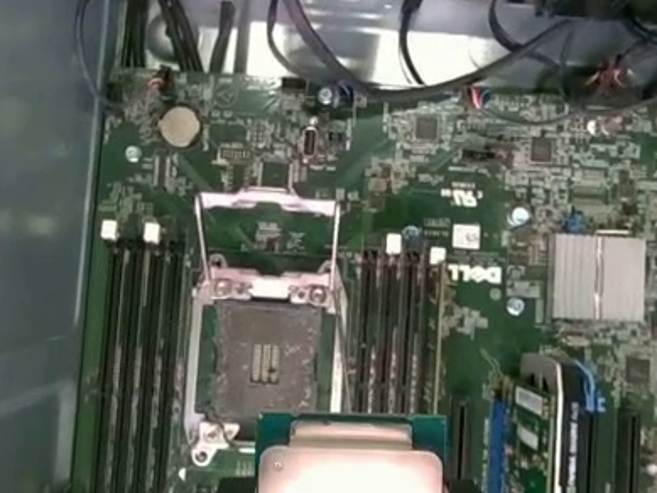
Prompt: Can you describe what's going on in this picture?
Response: The view looks down into an open computer case with a green circuit board inside. A processor with a metal lid is near the bottom edge, close to an open socket flanked by dark memory slots. Black cables run across the top, and a silver heatsink sits on the right.

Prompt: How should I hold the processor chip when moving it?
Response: Hold it gently by its edges and avoid touching the contacts underneath.

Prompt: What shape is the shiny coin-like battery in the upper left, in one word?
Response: Round

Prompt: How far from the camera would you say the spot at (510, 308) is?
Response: 33 cm.

